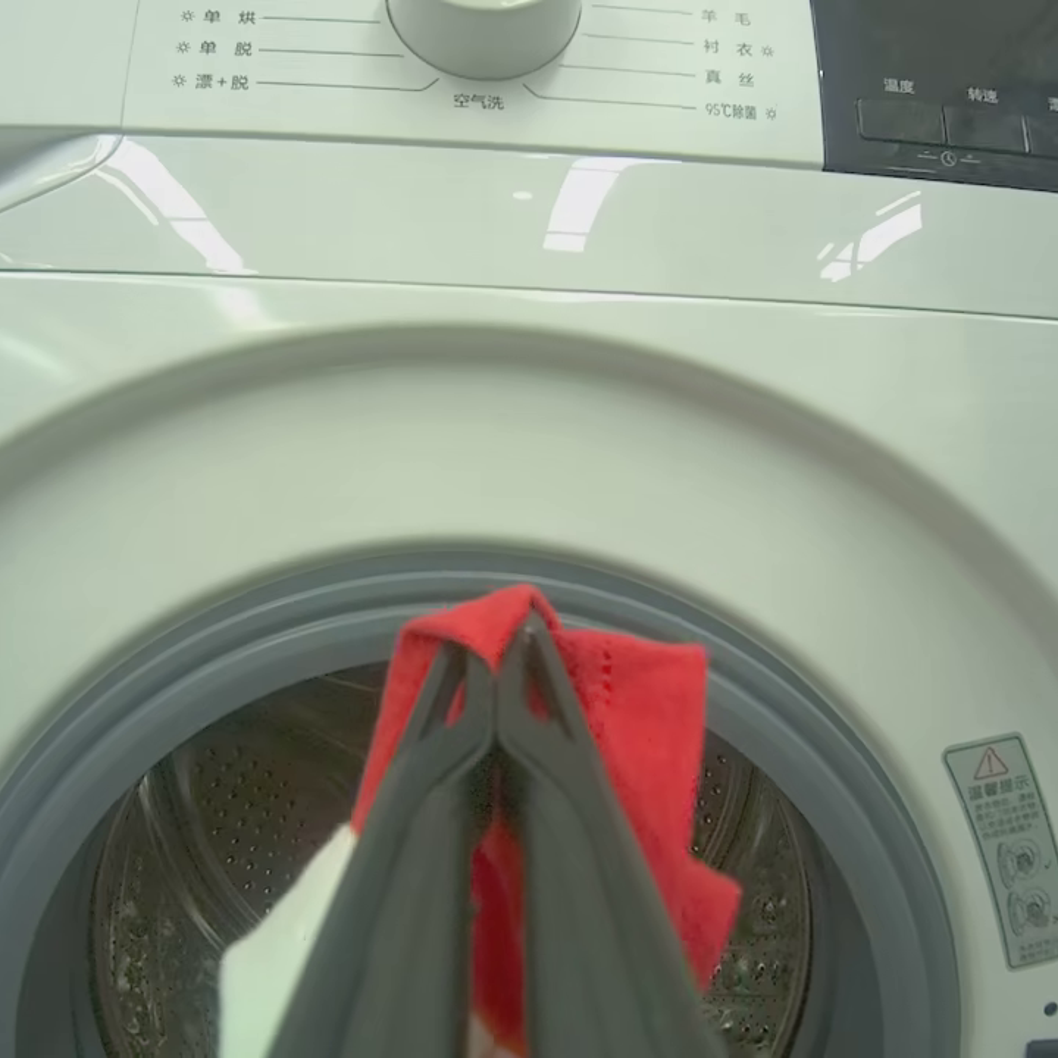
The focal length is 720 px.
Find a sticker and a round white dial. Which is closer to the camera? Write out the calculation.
Sticker: at (994, 776), depth ≈ 21.7 cm
Round white dial: at (484, 38), depth ≈ 19.0 cm
Depths: 19.0 < 21.7
Closer to the camera: round white dial
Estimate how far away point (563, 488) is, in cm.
21.5
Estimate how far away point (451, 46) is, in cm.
19.1
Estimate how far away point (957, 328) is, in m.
0.201
